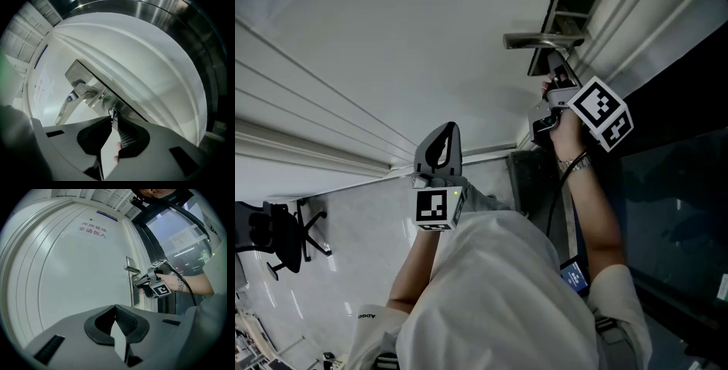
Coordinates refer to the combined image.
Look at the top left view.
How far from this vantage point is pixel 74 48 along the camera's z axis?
126 millimetres

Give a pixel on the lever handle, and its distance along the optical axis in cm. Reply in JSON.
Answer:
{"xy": [73, 95], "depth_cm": 7.2}

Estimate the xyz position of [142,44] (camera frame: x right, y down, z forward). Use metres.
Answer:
(0.059, -0.091, 0.082)

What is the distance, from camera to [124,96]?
125 mm

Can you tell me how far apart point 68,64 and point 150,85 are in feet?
0.844

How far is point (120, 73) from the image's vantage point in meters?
0.101

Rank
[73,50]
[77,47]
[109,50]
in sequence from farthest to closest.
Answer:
[73,50] → [77,47] → [109,50]

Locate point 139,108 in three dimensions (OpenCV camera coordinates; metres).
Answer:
(0.060, 0.042, 0.117)

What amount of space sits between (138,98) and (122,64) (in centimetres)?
7.3

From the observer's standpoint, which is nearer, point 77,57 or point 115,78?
point 115,78

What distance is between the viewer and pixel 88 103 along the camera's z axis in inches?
4.84

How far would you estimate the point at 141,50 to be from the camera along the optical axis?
0.277 ft

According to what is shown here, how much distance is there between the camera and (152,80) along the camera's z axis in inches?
3.44

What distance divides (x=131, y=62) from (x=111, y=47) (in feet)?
0.178

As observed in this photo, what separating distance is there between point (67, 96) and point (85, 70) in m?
0.104

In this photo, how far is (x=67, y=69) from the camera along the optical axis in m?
0.152

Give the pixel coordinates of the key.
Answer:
(113, 113)

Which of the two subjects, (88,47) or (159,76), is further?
(88,47)

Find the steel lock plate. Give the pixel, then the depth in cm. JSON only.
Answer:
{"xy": [91, 84], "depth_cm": 12.4}

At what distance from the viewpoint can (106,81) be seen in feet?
0.440
